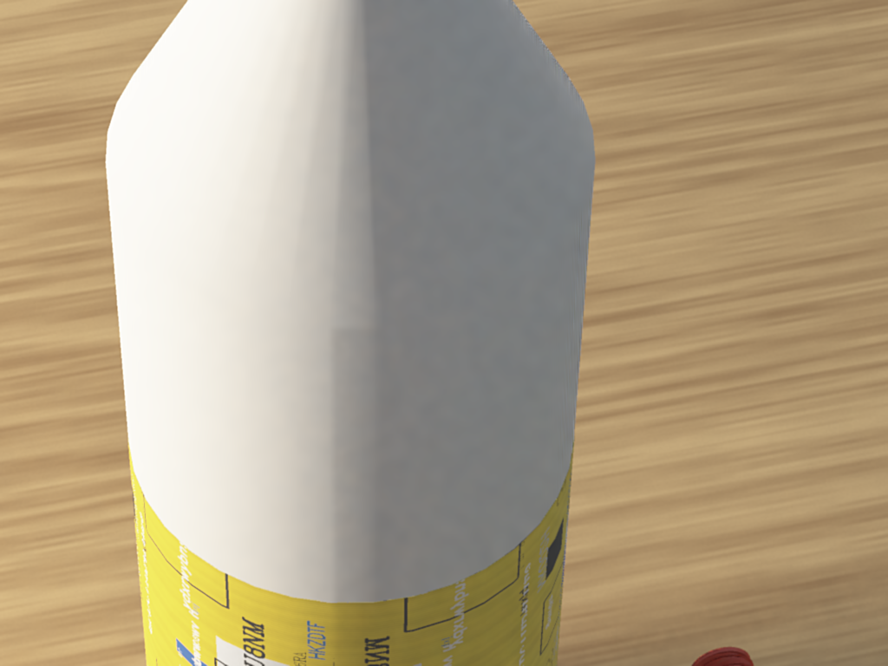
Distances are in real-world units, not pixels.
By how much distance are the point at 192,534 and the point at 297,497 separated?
0.034 meters

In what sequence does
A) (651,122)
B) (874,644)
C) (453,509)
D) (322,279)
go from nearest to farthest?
(322,279), (453,509), (874,644), (651,122)

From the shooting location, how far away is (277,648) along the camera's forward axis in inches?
24.51

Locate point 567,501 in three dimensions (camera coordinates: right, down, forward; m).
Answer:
(0.025, 0.034, 0.641)

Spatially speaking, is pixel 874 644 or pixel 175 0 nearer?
pixel 874 644

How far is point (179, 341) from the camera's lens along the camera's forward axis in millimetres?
571

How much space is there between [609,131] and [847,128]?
2.68 inches

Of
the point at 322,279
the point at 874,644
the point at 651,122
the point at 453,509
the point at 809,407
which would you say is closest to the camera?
the point at 322,279

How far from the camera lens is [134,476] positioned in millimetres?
629

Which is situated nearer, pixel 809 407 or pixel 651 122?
pixel 809 407

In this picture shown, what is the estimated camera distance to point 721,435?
2.760 feet

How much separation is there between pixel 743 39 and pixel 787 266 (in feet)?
0.299

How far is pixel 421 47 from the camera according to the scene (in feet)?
1.763

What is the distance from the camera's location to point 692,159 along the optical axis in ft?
2.983

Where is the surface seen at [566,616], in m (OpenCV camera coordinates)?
(0.030, 0.070, 0.801)

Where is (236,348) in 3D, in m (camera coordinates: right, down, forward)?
(-0.036, 0.003, 0.562)

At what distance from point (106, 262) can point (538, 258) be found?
13.19 inches

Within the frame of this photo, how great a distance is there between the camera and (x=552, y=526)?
631 millimetres

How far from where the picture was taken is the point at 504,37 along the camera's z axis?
55.3cm

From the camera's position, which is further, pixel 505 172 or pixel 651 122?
pixel 651 122

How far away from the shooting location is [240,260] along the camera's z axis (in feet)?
1.807

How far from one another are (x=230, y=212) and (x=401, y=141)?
0.032 metres

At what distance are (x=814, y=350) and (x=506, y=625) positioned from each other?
24.8cm
